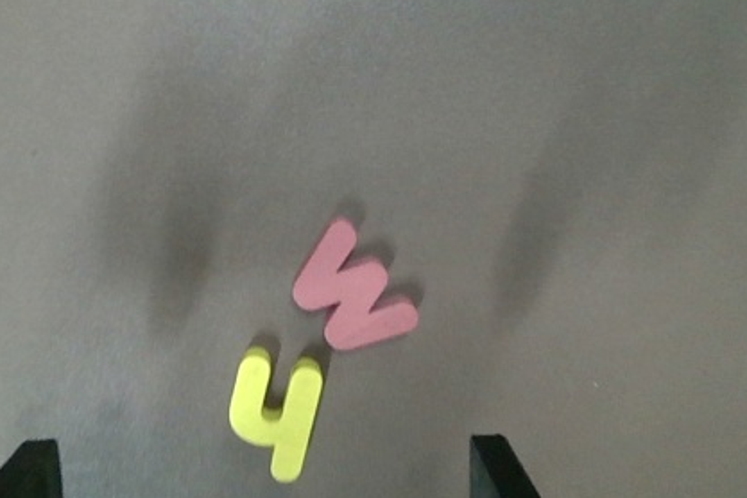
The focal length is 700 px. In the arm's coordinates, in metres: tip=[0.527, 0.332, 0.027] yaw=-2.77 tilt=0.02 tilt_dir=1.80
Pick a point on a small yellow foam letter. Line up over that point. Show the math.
Small yellow foam letter: at (282, 429)
Going straight down, the gripper lands at: (271, 402)
Gap right in the picture ≈ 0.002 m
Gap up in the picture ≈ -0.007 m
Picture right, in the arm's axes = (cos(yaw), sin(yaw)) = (cos(-2.77), sin(-2.77)) = (-0.932, -0.363)
Picture up, in the arm's axes = (-sin(yaw), cos(yaw)) = (0.363, -0.932)
Move = gap right · picture right + gap up · picture up = 0.002 · (-0.932, -0.363) + (-0.007) · (0.363, -0.932) = (-0.004, 0.006) m
Target = tip + move = (0.527, 0.332) + (-0.004, 0.006) = (0.523, 0.338) m
Distance to move = √((-0.004)² + 0.006²) = 0.007 m
Lined up already (within 0.02 m)? 0.007 < 0.02, so yes
